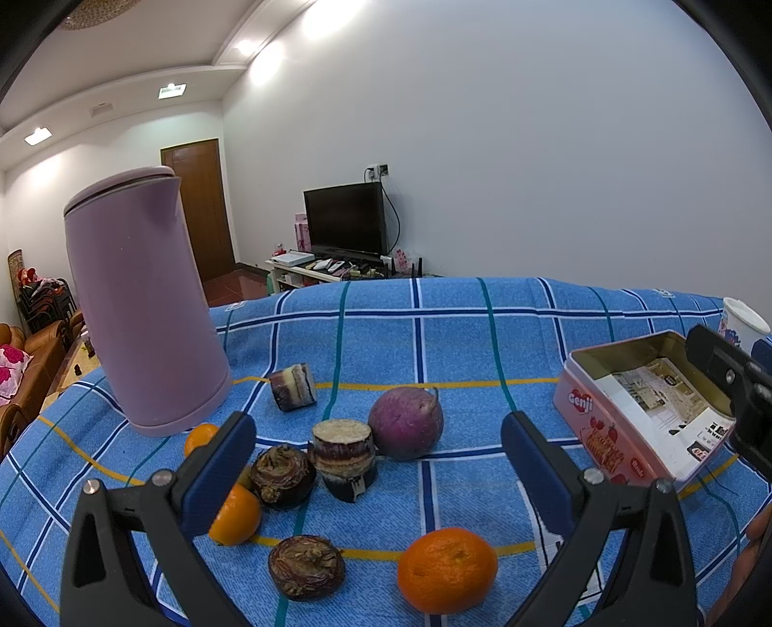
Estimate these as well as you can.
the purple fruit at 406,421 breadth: 46 millimetres
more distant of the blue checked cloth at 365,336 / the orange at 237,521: the blue checked cloth
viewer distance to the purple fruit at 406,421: 172 millimetres
